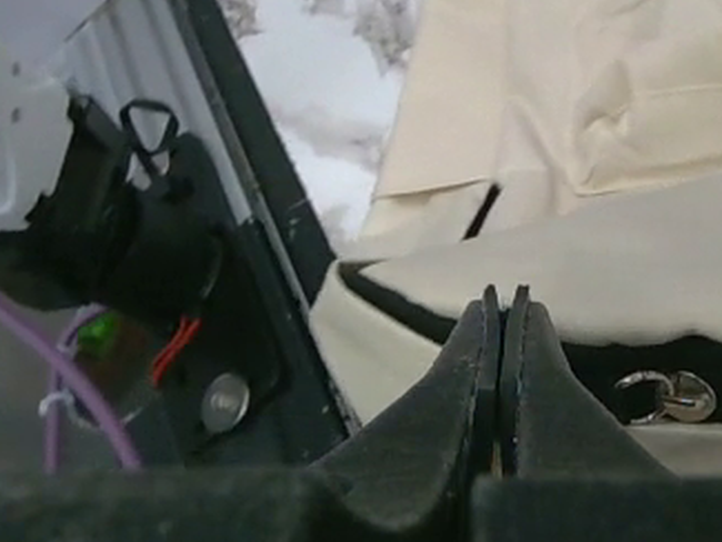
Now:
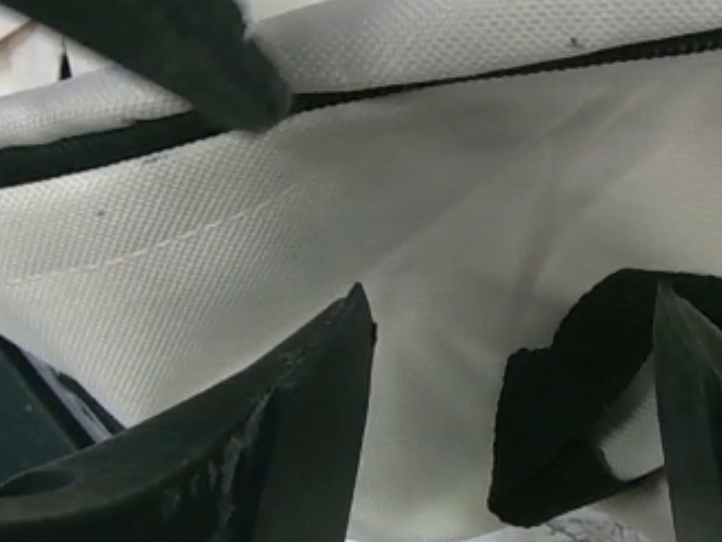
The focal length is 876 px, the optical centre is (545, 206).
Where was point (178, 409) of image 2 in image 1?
on the gripper
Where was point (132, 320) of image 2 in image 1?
hidden
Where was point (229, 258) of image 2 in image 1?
hidden
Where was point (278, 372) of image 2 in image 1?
on the gripper
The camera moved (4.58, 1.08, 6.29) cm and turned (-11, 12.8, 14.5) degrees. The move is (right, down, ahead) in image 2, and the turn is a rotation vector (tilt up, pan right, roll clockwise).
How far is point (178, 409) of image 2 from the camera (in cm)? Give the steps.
Match in image 1: it moves with the camera, so can't triangulate
Estimated depth ≈ 9.8 cm
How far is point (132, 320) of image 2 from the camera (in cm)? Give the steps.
Match in image 1: hidden, so can't triangulate
Estimated depth ≈ 14.1 cm
